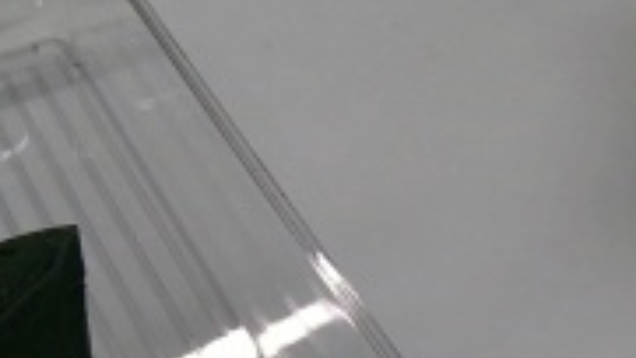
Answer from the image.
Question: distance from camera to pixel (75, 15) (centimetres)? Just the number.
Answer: 29.5

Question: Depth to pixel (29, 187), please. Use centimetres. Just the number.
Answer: 24.5

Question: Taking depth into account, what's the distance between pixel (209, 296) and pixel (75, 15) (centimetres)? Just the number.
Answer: 13.0

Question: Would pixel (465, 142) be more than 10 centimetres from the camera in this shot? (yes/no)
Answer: Yes.

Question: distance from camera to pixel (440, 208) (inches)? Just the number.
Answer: 10.2

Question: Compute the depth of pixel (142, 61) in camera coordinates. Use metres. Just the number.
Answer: 0.285

